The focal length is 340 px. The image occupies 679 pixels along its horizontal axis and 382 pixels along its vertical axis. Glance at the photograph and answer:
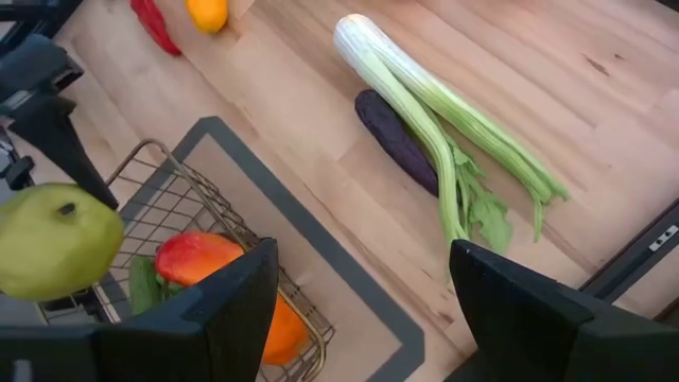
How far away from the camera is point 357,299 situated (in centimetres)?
38.2

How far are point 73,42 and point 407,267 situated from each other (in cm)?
68.8

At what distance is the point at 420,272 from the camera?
36.8 cm

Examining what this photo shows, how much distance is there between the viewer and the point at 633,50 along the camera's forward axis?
0.345m

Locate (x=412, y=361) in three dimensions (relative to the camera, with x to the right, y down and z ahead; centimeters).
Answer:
(7.7, 17.3, 35.5)

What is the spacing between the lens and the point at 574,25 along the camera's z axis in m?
0.365

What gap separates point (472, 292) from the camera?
9.2cm

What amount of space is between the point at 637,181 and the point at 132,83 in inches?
26.47

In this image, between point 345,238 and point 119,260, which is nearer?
point 345,238

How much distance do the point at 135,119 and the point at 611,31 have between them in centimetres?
62.5

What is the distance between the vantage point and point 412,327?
36.0cm

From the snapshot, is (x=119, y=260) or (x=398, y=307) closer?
(x=398, y=307)

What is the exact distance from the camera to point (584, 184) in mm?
337

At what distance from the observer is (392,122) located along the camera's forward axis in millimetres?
377

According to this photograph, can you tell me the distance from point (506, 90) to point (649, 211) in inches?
6.97

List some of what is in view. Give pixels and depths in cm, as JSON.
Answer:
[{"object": "fruit", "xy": [53, 239], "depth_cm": 20.7}]

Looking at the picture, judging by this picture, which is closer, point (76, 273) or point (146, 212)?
point (76, 273)

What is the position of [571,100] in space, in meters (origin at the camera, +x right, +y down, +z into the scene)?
(0.242, -0.098, 0.353)
